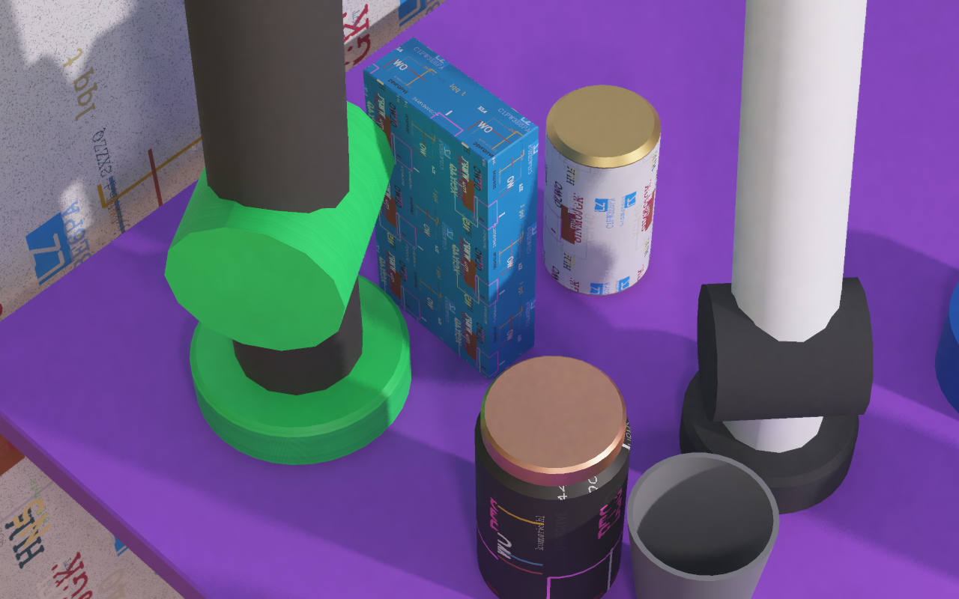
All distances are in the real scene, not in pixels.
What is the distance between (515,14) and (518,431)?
47.3cm

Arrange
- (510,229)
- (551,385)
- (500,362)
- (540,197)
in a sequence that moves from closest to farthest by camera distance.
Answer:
1. (551,385)
2. (510,229)
3. (500,362)
4. (540,197)

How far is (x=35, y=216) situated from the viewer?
1206 millimetres

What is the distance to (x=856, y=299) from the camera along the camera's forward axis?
1027 mm

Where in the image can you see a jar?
[551,480]

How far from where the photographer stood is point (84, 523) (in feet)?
4.714

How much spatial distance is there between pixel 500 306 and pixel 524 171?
0.100 m

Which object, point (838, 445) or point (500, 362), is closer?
point (838, 445)

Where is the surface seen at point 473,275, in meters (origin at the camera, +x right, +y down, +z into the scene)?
(-0.004, -0.013, 1.094)

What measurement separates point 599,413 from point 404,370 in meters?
0.185

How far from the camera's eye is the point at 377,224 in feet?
3.769

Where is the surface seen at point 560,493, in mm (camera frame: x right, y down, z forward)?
(40, 95, 960)

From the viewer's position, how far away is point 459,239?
108.1 centimetres

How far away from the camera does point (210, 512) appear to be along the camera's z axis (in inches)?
43.26

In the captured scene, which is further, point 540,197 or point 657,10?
point 657,10

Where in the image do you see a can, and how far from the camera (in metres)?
(599,189), 1.116 metres

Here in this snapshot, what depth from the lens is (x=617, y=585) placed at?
3.498 feet

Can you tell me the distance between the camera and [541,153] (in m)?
1.271
